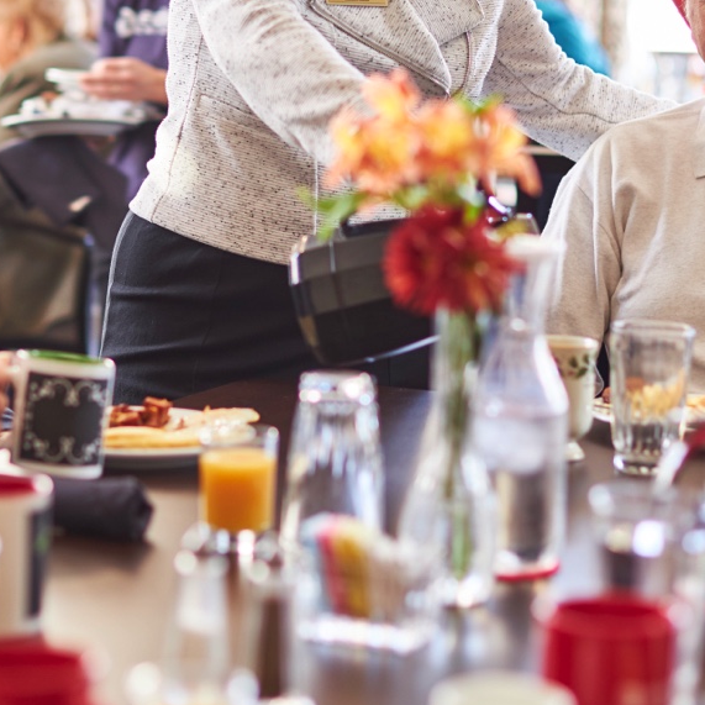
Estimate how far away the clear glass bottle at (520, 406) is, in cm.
133.4
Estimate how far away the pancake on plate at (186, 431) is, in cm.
188.6
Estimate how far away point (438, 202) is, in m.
1.238
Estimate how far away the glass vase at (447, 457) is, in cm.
130.7
